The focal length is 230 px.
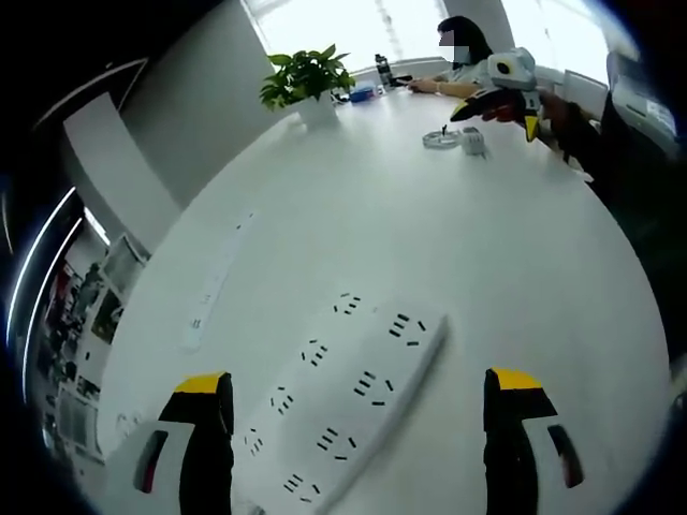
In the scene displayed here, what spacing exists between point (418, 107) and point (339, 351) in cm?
72.5

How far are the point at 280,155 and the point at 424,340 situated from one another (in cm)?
68.3

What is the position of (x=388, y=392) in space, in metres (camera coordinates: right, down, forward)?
(0.021, 0.076, 0.125)

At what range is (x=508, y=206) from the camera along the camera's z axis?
213mm

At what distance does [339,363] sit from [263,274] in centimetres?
17.9

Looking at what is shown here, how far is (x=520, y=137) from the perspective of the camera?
30.2cm

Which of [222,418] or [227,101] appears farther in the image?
[227,101]

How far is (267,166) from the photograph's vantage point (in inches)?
22.95

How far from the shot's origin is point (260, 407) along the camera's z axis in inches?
5.68

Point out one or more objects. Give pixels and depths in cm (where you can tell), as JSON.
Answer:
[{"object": "seated person", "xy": [456, 67]}, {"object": "white counter", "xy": [429, 247], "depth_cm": 21.6}]

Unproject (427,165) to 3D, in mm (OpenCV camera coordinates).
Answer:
(115, -162, 311)

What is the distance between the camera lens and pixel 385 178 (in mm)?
322

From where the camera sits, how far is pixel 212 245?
0.39 m

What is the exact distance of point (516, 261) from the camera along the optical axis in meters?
0.17

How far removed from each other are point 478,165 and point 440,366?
289mm

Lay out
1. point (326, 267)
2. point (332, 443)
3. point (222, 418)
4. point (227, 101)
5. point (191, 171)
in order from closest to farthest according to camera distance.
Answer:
1. point (222, 418)
2. point (332, 443)
3. point (326, 267)
4. point (227, 101)
5. point (191, 171)

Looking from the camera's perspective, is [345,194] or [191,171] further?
[191,171]

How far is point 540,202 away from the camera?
7.86 inches
